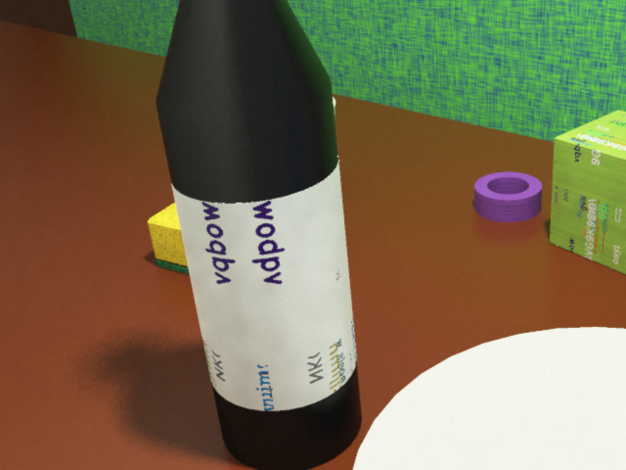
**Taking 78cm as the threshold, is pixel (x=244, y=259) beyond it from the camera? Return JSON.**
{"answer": false}

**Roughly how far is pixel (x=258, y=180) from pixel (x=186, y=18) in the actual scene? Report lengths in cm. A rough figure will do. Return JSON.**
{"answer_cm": 7}

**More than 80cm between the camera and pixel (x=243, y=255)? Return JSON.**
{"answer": false}

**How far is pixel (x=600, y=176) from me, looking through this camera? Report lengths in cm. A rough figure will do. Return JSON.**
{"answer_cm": 51}

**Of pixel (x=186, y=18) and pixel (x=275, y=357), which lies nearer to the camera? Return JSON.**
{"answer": "pixel (x=186, y=18)"}

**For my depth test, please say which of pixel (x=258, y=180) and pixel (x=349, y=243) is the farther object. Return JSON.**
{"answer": "pixel (x=349, y=243)"}

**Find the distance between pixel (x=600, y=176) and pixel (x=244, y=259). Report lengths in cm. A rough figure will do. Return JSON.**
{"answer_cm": 28}

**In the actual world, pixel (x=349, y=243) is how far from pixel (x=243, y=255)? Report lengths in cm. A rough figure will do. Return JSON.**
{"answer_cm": 27}

